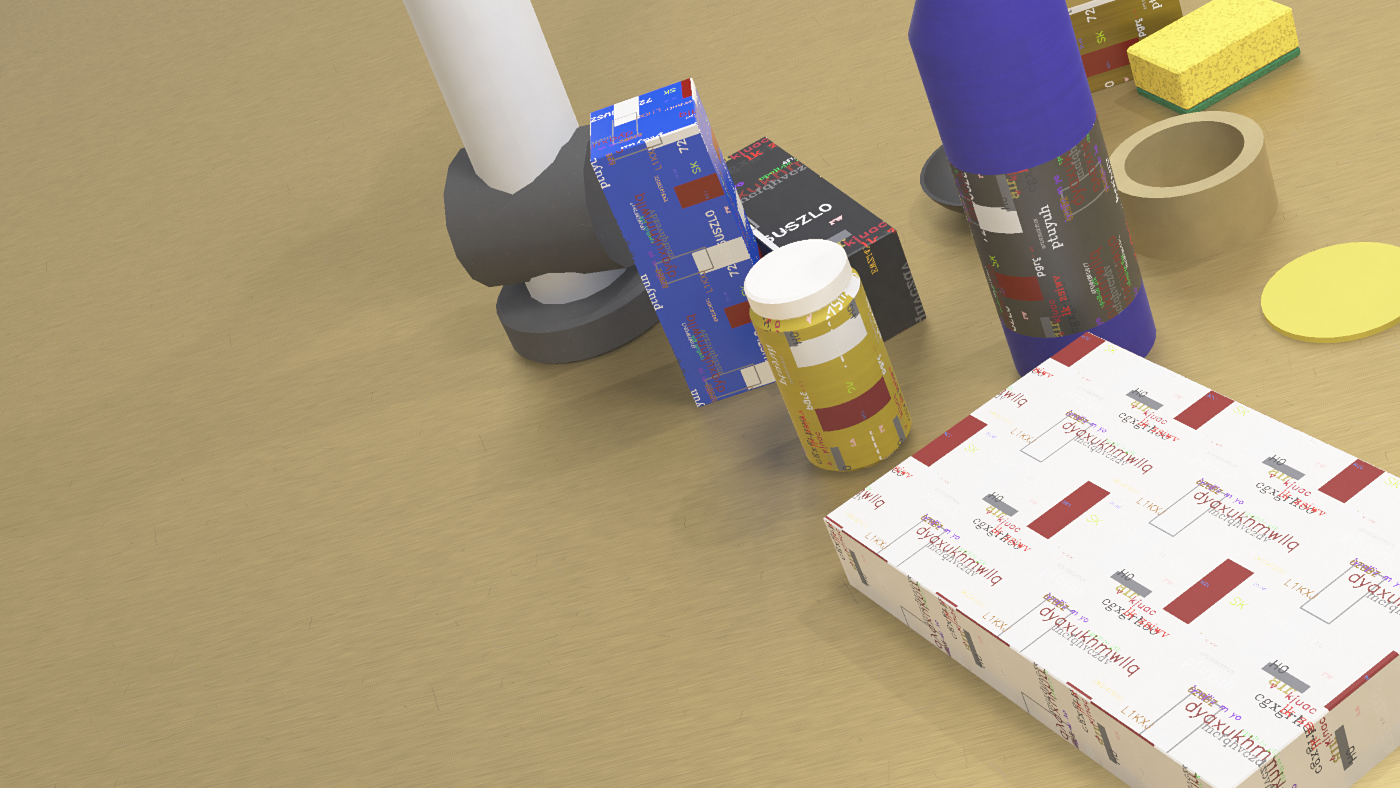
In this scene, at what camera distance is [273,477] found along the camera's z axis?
146.8 centimetres

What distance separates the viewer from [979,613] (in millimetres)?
1017

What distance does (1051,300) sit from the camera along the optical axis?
1.186 meters

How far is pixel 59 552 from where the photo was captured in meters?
1.489

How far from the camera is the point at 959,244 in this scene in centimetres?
139.8

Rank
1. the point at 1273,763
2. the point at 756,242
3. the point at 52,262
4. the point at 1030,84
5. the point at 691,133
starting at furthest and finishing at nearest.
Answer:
the point at 52,262
the point at 756,242
the point at 691,133
the point at 1030,84
the point at 1273,763

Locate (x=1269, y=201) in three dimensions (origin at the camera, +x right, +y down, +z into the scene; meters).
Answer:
(0.358, -0.121, 1.288)

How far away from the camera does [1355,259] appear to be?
122.2 cm

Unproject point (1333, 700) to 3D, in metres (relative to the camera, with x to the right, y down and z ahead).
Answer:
(0.276, 0.134, 0.893)

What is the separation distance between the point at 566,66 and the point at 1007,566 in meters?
0.970

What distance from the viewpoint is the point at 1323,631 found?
0.927 meters

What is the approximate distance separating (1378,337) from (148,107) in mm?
1439

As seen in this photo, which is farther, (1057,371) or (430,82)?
(430,82)

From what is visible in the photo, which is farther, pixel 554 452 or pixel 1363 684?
pixel 554 452

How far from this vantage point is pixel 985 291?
4.399 ft

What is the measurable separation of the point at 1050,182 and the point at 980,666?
0.920 ft

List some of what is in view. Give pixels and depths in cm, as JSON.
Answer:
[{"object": "jar", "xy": [827, 355], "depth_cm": 117.9}, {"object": "box", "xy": [684, 234], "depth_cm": 127.7}]

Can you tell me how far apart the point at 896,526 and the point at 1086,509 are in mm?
103
